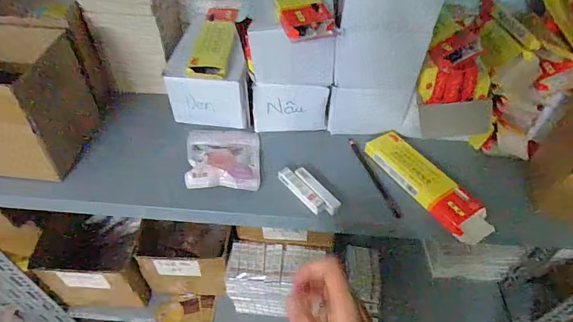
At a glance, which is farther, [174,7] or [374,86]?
[174,7]

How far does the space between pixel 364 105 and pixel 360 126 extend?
0.140 ft

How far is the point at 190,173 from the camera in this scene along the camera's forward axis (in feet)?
1.961

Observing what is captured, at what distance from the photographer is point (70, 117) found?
25.03 inches

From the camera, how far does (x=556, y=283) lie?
0.729 meters

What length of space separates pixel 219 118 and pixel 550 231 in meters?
0.673

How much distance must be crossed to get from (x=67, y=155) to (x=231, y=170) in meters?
0.305

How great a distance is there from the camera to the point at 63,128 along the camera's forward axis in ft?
2.076

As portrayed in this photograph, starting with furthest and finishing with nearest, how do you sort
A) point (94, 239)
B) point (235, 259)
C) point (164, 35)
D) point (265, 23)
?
point (94, 239)
point (235, 259)
point (164, 35)
point (265, 23)

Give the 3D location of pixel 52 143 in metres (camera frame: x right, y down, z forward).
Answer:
(-0.396, -0.030, 0.622)

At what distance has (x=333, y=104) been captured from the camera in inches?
25.89

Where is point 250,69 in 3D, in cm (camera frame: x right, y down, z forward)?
(-5.8, -14.8, 59.5)

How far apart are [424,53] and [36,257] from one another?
0.923 metres

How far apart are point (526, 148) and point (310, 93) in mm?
398

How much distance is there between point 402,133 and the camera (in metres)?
0.664

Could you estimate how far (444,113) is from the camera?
0.698m

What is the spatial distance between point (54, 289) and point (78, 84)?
1.800 feet

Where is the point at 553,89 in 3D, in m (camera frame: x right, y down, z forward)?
(0.423, -0.114, 0.582)

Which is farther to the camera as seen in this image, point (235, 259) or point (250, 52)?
point (235, 259)

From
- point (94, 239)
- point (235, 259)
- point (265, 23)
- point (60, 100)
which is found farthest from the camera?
point (94, 239)

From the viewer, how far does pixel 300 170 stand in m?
0.602

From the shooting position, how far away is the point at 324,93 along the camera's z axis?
63.0 centimetres

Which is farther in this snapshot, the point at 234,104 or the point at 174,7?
the point at 174,7
